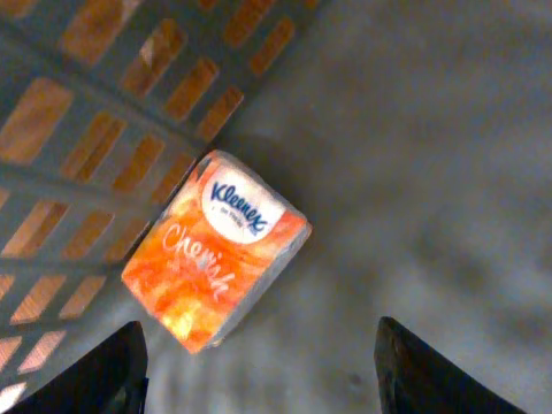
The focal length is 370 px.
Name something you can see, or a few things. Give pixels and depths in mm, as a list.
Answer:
- grey basket (10, 151): 105 mm
- orange Kleenex pack (217, 265): 160 mm

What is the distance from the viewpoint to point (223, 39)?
0.142 metres

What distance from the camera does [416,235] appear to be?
0.512ft

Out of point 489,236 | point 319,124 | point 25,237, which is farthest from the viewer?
point 319,124

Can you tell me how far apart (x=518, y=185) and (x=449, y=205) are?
0.084ft

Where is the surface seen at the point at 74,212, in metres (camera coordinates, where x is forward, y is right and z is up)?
(0.138, -0.076, -0.002)

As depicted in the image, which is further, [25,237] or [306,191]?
[306,191]

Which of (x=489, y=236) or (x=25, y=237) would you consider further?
(x=489, y=236)

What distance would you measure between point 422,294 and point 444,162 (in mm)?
55

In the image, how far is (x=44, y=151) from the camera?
0.113 metres

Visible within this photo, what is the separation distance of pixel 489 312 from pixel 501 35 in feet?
0.361

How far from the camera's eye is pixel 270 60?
0.549ft

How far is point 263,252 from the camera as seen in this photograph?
0.156 meters

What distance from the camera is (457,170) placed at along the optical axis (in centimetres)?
15.3

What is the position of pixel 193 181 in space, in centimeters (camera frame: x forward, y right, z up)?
(16.9, -3.8, 1.2)

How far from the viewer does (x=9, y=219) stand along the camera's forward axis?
11.8 cm

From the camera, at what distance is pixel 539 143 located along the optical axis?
0.145 metres

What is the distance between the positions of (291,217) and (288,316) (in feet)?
0.153
